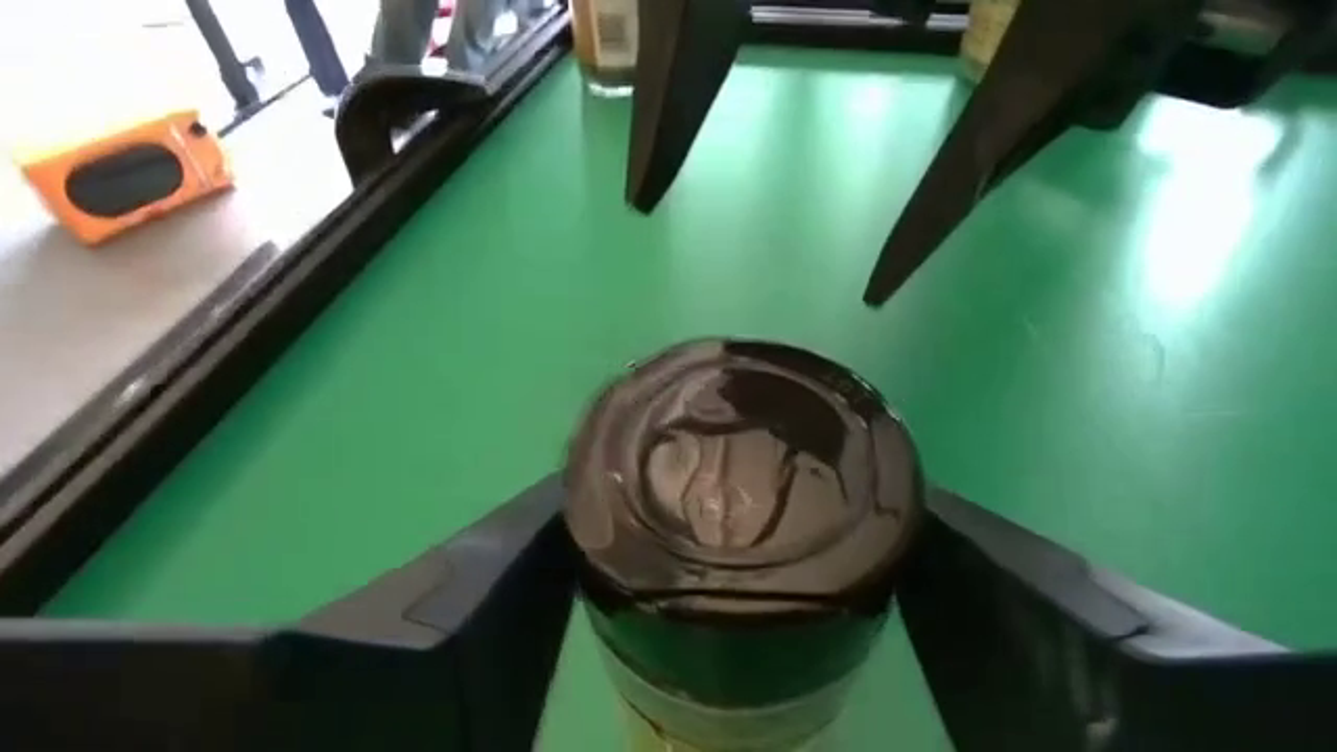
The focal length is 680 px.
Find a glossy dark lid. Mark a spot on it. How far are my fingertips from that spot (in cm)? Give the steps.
Where the fingertips would meet: pixel (737, 500), depth ≈ 11.0 cm
Glossy dark lid: pixel (744, 487), depth ≈ 8.3 cm
Ahead = object depth - fingertip depth = 8.3 - 11.0 = -2.7 cm
Right of the fingertips ≈ -0.2 cm
Down from the fingertips ≈ -0.6 cm
Total distance = √(ahead² + right² + down²) = √((-2.7)² + (-0.2)² + (-0.6)²) = 2.8 cm
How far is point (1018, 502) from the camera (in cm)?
19.4
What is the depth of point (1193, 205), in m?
0.294
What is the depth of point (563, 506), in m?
0.088
